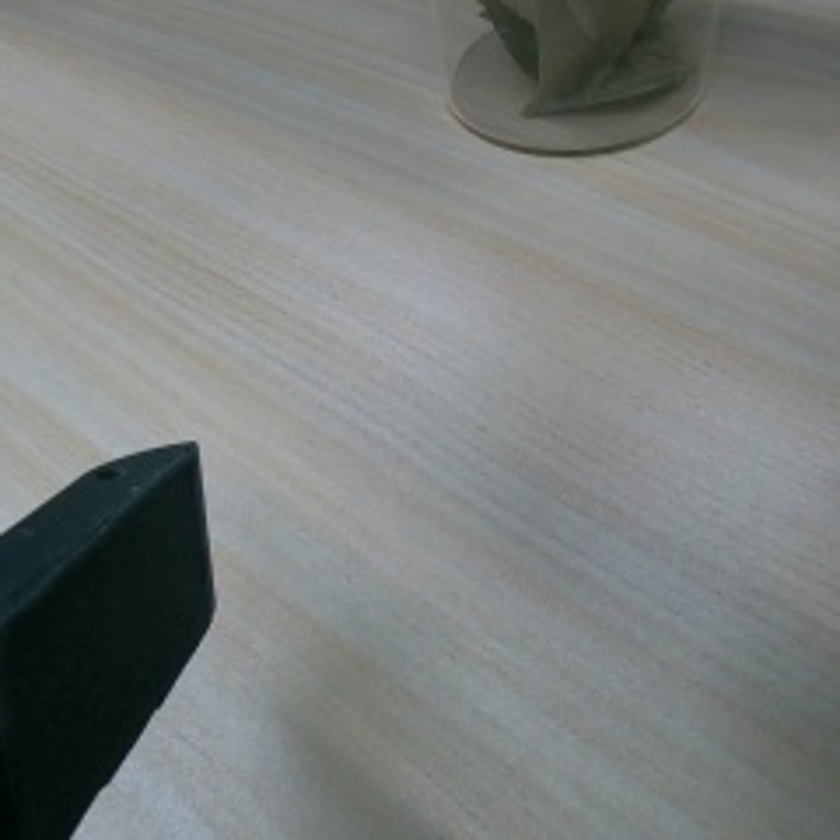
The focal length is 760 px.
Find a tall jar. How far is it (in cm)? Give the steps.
Position in the image: (575, 71)
Edge pixels: (449, 77), (705, 77)
Size in pixels = 705 - 449 = 256 px
Physical size ≈ 5.8 cm
Depth = focal length · physical size / size in pixels = 760 · 5.8 / 256 = 17.2 cm
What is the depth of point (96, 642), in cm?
6.1
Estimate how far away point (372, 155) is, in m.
0.18
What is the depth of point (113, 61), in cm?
21.0
